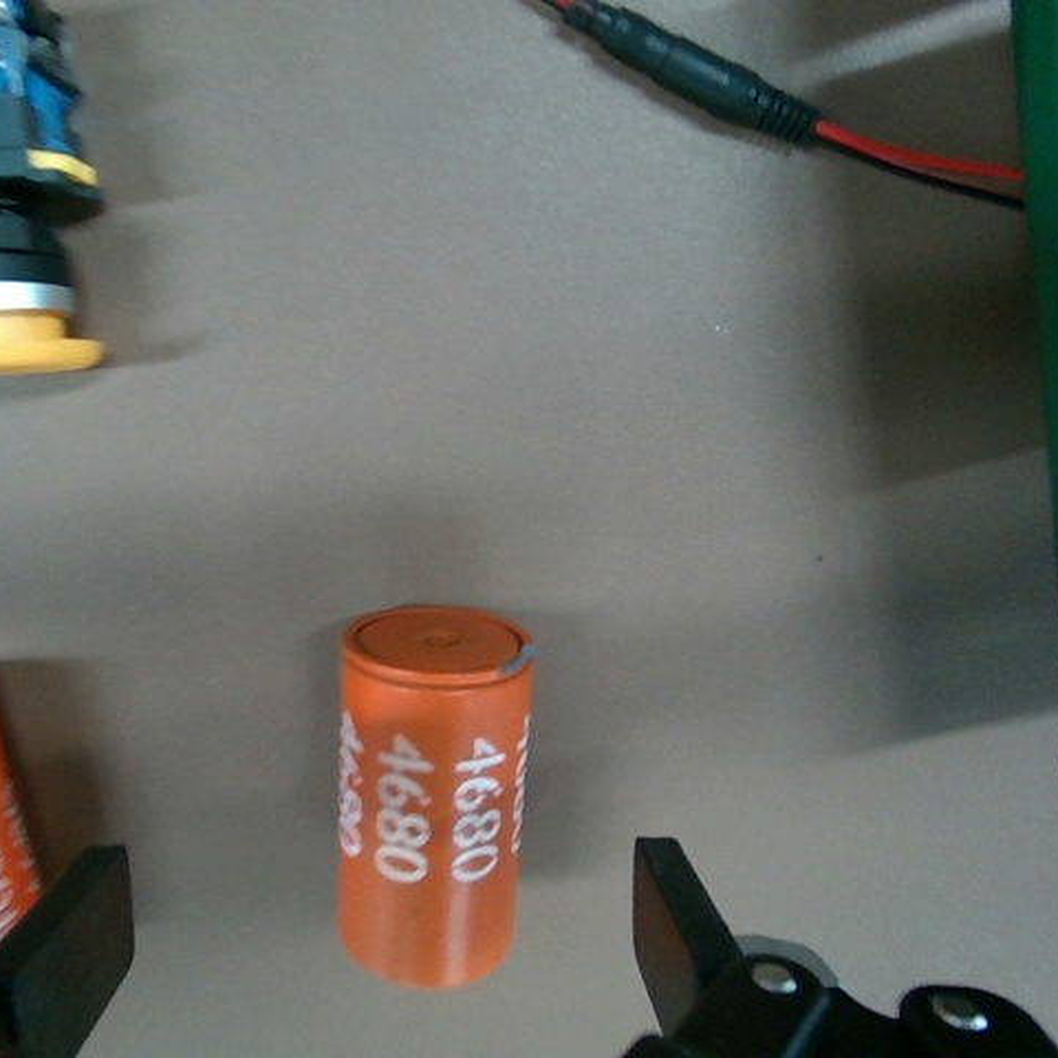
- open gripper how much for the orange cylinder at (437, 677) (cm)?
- about 4.2 centimetres
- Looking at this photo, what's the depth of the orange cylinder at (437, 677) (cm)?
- about 17.8 centimetres
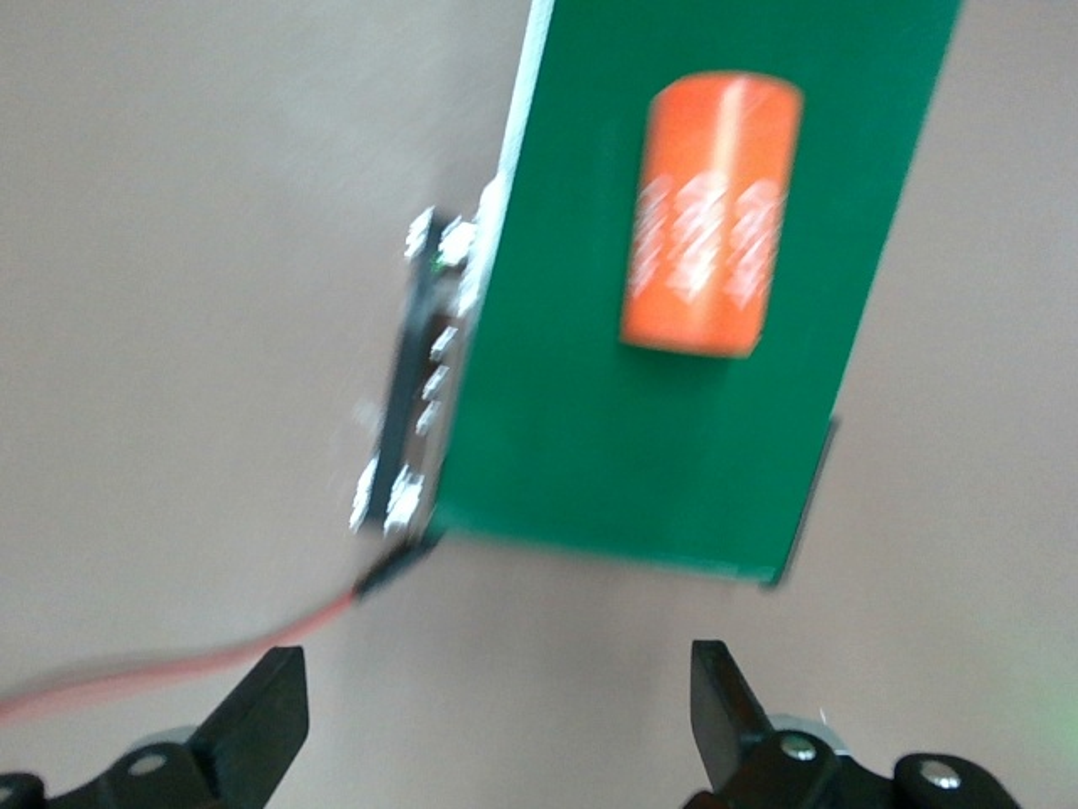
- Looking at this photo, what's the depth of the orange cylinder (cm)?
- about 20.3 centimetres
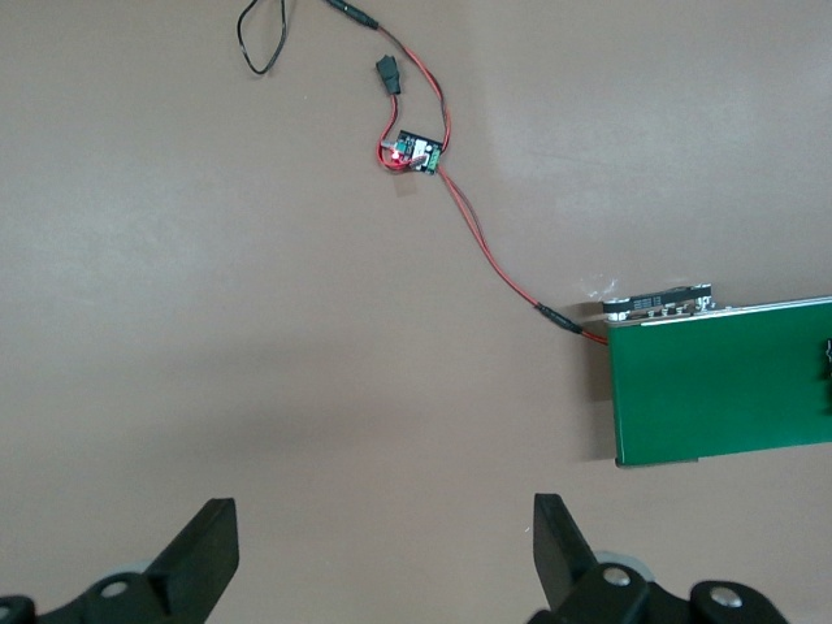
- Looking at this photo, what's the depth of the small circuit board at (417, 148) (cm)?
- about 54.0 centimetres
